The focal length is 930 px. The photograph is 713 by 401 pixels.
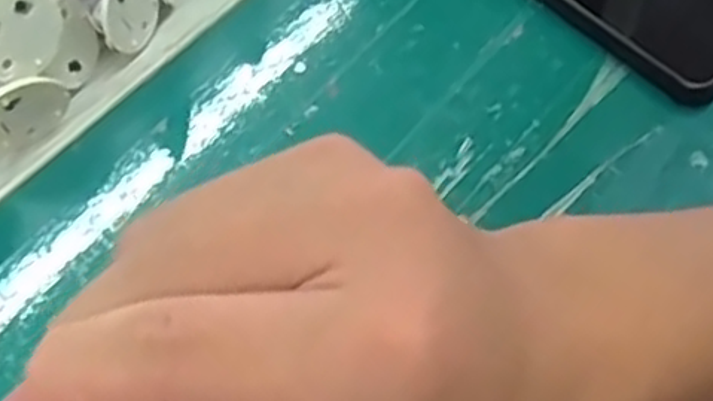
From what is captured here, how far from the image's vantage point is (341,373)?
16.5cm

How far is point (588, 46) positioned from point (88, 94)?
22.0 cm

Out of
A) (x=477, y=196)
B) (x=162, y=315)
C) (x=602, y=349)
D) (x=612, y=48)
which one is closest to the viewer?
(x=162, y=315)

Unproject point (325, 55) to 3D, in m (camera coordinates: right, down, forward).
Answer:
(-0.014, -0.064, 0.413)

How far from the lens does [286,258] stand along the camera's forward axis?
0.569ft

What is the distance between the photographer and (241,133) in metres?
0.388

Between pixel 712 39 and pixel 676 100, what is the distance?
0.056m

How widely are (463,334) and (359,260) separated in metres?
0.024

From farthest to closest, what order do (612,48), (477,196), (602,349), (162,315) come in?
1. (612,48)
2. (477,196)
3. (602,349)
4. (162,315)

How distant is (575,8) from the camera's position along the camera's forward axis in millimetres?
406

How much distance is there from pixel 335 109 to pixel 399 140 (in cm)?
3.2

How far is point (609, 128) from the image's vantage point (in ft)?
1.229

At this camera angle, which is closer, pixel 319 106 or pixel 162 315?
pixel 162 315

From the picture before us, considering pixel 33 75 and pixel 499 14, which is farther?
pixel 499 14

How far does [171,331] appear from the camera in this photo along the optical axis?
166 mm

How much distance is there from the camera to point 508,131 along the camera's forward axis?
378 mm

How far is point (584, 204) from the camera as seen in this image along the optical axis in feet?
1.163

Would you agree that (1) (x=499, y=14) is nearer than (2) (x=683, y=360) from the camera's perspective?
No

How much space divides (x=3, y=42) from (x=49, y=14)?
0.022 m

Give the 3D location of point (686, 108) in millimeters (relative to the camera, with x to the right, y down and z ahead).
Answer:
(137, -38, 377)

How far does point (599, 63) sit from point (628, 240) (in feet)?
0.541

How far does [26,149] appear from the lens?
0.397 m

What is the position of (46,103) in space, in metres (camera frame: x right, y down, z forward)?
(-0.124, -0.039, 0.379)
